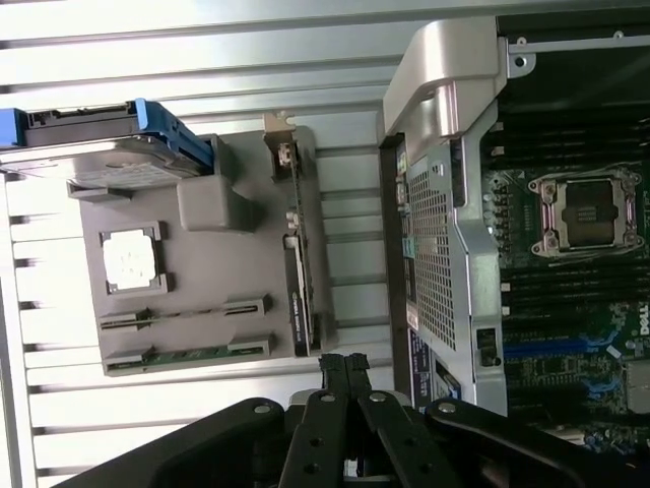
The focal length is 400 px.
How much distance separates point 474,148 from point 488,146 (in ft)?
0.47

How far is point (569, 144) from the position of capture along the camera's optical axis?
1.144 ft

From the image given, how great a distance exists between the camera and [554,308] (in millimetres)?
355

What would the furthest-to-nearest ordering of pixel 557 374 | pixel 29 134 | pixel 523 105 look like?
pixel 557 374, pixel 523 105, pixel 29 134

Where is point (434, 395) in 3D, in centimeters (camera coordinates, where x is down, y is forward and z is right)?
(13.1, 35.4, 9.8)

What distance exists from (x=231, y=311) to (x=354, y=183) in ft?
0.52

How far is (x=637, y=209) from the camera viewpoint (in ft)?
1.16

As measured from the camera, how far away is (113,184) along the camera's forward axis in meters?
0.31

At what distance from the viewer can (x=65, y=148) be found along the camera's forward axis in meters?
0.22

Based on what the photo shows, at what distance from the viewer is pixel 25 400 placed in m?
0.37

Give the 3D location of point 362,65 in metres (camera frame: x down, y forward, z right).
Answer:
(-0.169, 0.367, 0.035)

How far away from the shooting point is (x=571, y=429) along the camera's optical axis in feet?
1.16

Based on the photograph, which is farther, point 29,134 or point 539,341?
point 539,341

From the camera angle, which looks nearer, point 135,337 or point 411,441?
point 411,441

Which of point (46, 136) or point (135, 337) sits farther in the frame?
point (135, 337)

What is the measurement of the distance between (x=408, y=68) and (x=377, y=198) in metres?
0.15

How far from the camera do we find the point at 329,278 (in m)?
0.37

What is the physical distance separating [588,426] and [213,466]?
39.4cm

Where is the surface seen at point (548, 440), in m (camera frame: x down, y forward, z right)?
(0.042, 0.087, 0.050)

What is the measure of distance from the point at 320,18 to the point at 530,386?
38.7 cm

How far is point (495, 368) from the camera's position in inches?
8.10

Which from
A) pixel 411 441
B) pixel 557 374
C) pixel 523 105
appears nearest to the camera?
pixel 411 441

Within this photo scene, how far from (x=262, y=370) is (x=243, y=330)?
4.4 centimetres
